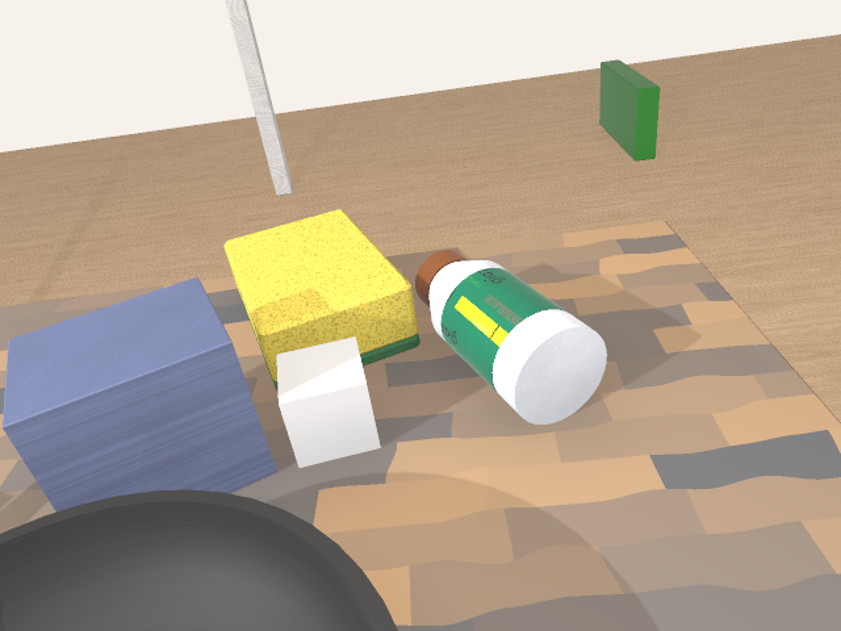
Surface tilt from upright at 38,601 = 41 deg
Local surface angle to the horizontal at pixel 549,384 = 90 deg
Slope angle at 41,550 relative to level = 79 deg
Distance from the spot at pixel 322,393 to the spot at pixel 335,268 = 0.092 metres
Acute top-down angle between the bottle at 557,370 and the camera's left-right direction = 64 deg
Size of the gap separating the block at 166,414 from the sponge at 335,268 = 0.015 metres
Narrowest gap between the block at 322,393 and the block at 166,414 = 0.008 metres
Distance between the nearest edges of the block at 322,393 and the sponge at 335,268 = 0.016 metres
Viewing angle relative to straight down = 58 deg
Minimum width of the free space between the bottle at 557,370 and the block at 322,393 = 0.038 metres
